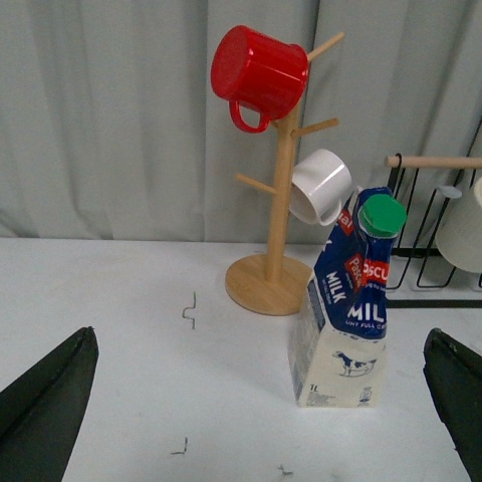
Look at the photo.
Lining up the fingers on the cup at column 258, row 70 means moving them 2.8 cm right and 2.8 cm up.
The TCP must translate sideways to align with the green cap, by 11.0 cm right.
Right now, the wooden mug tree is 42.8 cm from the gripper tips.
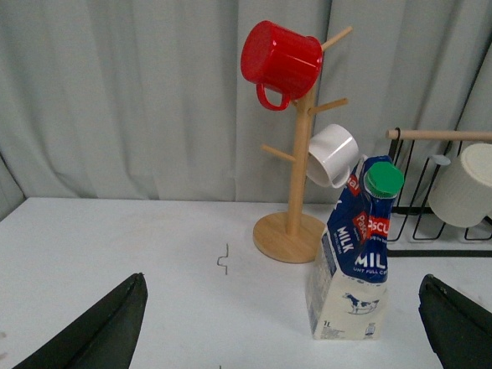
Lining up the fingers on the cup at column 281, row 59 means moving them 2.8 cm right and 2.8 cm up.
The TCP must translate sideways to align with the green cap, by 10.9 cm right.
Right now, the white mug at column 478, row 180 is 41.8 cm from the gripper tips.
